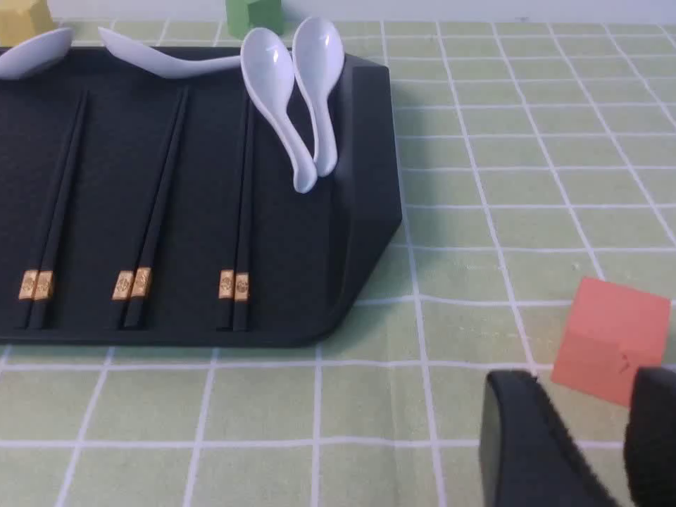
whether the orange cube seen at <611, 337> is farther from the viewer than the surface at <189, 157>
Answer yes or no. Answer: no
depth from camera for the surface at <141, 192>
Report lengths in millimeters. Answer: 390
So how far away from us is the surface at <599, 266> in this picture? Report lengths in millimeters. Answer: 350
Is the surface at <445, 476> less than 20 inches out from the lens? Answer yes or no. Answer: yes
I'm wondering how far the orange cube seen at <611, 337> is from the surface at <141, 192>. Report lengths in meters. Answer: 0.273
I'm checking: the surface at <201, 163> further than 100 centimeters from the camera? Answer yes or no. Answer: no
